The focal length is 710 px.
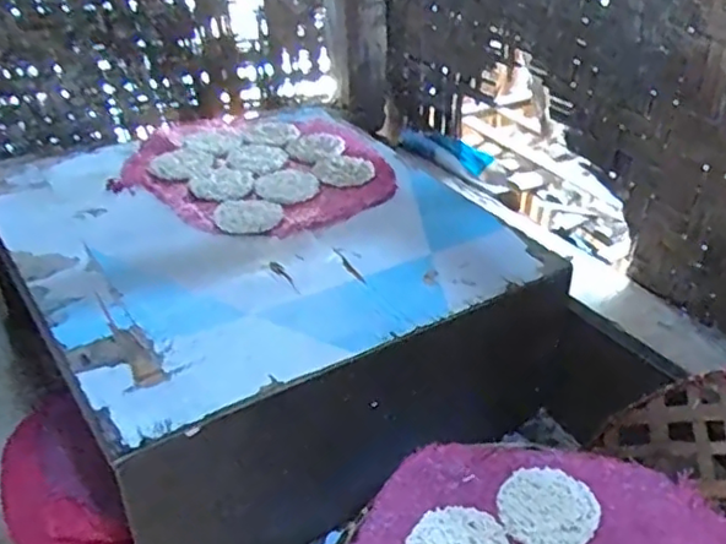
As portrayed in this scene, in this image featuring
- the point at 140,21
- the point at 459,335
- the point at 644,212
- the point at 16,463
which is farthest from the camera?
the point at 140,21

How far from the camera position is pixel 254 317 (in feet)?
2.390

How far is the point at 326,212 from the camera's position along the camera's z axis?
2.974ft

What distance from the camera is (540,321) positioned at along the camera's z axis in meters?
0.832

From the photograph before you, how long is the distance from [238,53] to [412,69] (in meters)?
0.325

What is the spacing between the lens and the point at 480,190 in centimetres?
128.3

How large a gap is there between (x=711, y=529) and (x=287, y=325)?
1.382 ft

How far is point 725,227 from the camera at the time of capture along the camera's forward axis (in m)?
0.874

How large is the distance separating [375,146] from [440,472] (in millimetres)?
598

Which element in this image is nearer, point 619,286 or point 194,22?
point 619,286

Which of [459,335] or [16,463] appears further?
[16,463]

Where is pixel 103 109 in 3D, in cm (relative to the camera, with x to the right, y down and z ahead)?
(-42.2, -26.7, 123.4)

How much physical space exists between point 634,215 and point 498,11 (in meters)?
0.398

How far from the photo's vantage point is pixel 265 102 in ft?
4.547

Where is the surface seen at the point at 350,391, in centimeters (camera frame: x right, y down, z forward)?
(-1.2, 12.0, 71.7)

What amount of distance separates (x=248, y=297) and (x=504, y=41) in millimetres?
639

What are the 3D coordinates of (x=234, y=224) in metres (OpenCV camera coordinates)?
(-0.151, -0.056, 0.880)

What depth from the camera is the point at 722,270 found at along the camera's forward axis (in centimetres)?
90.0

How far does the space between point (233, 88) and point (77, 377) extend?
33.44 inches

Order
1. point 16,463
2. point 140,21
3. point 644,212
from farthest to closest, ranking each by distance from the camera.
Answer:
point 140,21 > point 644,212 > point 16,463

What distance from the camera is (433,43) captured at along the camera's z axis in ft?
4.327

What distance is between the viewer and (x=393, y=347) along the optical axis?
0.711m

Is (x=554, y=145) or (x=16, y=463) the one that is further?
(x=554, y=145)
